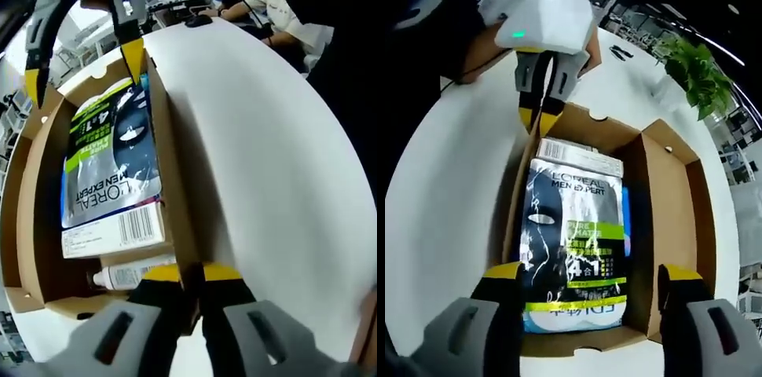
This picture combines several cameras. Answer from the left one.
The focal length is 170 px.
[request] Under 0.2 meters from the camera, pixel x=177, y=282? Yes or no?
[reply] yes
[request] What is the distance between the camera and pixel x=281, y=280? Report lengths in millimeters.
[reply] Depth: 136 millimeters.
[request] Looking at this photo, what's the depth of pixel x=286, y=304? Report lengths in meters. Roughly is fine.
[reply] I'd say 0.12 meters.
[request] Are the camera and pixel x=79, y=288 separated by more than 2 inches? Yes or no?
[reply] yes
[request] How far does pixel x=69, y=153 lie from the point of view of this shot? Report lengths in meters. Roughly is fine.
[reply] Somewhere near 0.16 meters.
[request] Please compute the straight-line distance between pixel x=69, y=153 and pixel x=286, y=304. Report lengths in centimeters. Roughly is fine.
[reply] Around 31 centimeters, point to point.
